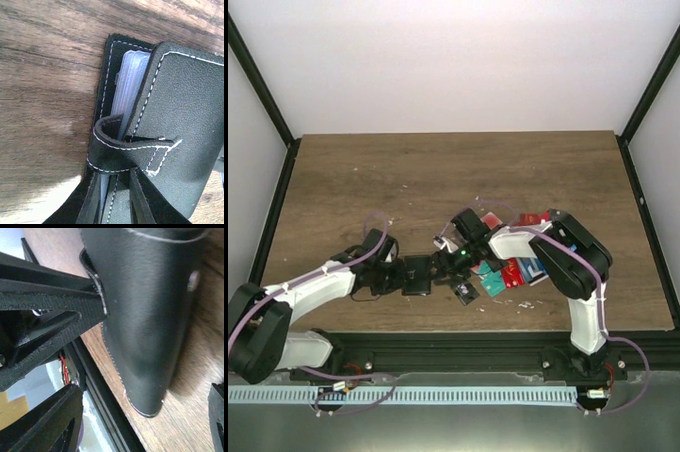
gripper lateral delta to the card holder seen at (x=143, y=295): Left 1 millimeter.
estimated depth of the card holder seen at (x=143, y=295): 71 millimeters.
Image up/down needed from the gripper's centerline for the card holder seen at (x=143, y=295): Up.
